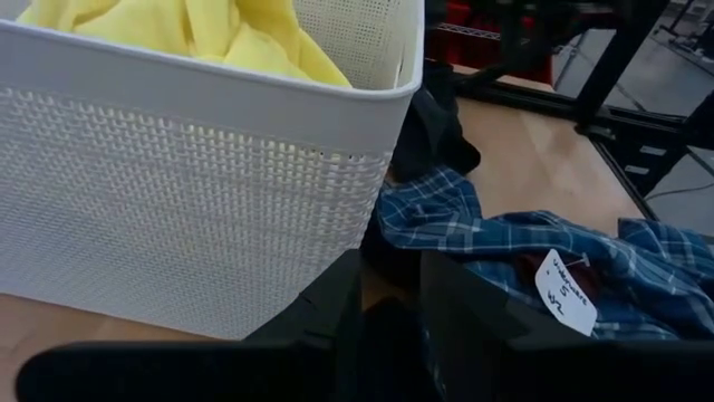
Suppose a hand presses on the camera-view right side of the paper tag located at <566, 300> and shoves it sideways; will the paper tag located at <566, 300> go away from the gripper or toward the gripper? Toward the gripper.
Which thirds line would the paper tag located at <566, 300> have to cross the centre of the frame to reach: left or right? Left.
